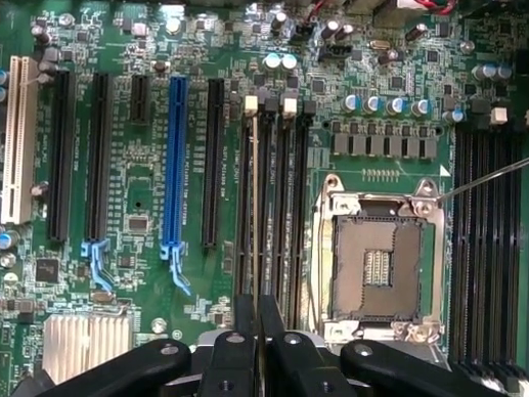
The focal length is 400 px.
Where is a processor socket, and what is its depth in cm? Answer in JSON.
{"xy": [379, 265], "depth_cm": 22.8}
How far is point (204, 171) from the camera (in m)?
0.219
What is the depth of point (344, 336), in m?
0.222
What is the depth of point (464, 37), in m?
0.235
